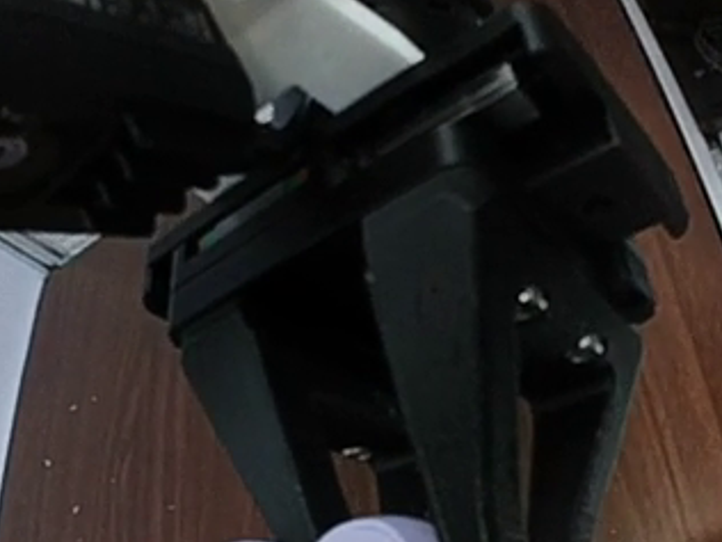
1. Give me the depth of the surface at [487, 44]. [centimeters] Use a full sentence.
Along the camera's viewing axis, the surface at [487, 44] is 11.7 cm out.
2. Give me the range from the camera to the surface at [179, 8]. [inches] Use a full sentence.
Relative to the camera, the surface at [179, 8] sits at a depth of 3.7 in.
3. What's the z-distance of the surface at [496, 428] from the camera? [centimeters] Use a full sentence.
From the viewpoint of this photo, the surface at [496, 428] is 10.4 cm away.
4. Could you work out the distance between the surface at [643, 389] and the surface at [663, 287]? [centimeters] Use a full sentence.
distance from the surface at [643, 389] to the surface at [663, 287] is roughly 5.6 cm
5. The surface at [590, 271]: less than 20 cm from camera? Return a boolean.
True
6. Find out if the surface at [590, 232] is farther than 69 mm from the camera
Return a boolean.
True
